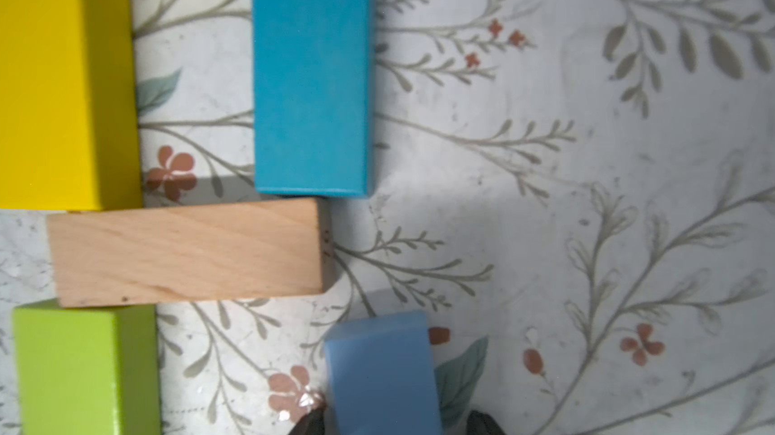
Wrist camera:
Swiping the yellow bar toward the gripper: left or right, from the camera's view?

right

If the blue block at column 311, row 29 and the yellow bar swapped places, on which side of the yellow bar would the blue block at column 311, row 29 then be in the image, right or left?

left

